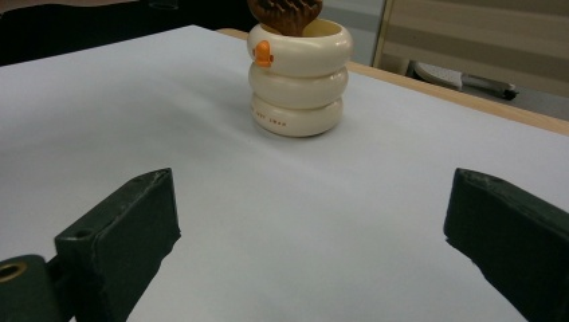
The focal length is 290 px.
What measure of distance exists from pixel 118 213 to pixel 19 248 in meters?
0.200

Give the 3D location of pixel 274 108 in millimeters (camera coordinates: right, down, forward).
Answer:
(-9, -52, 286)

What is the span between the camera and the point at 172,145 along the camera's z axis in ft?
0.950

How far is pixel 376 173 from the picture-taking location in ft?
0.870

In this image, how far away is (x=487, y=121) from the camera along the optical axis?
13.51 inches

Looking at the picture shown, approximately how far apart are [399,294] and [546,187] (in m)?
0.188

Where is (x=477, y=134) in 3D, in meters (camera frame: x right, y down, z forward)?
(0.213, -0.029, 0.320)

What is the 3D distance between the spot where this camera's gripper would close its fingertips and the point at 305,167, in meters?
0.157

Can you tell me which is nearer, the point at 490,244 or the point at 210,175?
the point at 490,244

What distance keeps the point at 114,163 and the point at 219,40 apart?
372 mm

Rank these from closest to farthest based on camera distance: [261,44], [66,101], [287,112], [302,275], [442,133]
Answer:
[302,275] < [261,44] < [287,112] < [442,133] < [66,101]

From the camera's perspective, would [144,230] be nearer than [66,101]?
Yes

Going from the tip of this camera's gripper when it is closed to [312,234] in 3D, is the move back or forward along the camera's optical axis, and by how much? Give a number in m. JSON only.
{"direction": "forward", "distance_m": 0.098}

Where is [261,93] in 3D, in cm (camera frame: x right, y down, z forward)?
(-2.2, -6.6, 28.5)

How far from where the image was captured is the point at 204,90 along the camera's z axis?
1.272 ft

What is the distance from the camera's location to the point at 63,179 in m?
0.247

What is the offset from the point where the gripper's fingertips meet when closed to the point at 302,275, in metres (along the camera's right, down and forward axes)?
(0.003, 0.067, 0.073)

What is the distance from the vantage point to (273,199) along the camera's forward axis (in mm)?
237

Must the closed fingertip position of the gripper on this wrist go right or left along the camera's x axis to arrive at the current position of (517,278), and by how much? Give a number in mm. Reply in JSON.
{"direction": "right", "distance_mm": 47}

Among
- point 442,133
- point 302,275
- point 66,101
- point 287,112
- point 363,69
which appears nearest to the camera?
point 302,275

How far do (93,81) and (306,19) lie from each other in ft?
1.023

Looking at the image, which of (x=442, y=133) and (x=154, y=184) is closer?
(x=154, y=184)

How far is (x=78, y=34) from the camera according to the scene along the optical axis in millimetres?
793

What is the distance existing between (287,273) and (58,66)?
479 millimetres

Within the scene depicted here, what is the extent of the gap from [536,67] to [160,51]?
133.4cm

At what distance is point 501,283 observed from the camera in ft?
0.243

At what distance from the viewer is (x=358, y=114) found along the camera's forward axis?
0.350m
